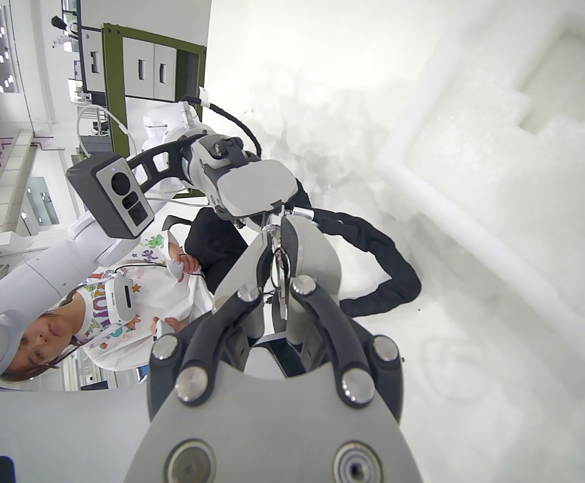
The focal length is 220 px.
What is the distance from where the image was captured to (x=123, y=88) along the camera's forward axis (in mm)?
659

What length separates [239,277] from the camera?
100 millimetres

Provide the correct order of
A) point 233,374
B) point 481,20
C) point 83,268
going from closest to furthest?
point 233,374, point 481,20, point 83,268

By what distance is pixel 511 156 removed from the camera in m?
0.120

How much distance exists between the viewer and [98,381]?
9.954ft

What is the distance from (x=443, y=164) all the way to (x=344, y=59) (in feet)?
0.537

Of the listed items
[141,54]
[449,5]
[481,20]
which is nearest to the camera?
[481,20]

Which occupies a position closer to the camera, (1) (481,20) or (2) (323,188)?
(1) (481,20)

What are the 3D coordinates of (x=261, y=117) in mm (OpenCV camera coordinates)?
(-51, -204, 346)

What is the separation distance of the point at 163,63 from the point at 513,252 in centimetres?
177.9

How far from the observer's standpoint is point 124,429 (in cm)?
28.1

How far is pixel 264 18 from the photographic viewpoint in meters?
0.283

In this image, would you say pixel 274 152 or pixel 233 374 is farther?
pixel 274 152

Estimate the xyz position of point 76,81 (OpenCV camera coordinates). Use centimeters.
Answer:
(-433.8, -320.7, 372.3)

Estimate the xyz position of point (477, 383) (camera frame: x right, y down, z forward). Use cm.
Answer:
(17.2, 13.3, 19.7)

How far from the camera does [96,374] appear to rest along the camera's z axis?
10.182 feet

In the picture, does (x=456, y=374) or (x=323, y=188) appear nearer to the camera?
(x=456, y=374)

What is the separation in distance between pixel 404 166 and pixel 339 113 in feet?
0.394

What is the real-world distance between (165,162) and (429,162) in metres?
0.246

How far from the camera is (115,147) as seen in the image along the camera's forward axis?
0.762 meters

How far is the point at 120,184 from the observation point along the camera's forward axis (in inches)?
6.30

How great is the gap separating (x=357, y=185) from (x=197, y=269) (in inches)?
26.69

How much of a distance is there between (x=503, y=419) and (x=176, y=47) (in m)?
1.137
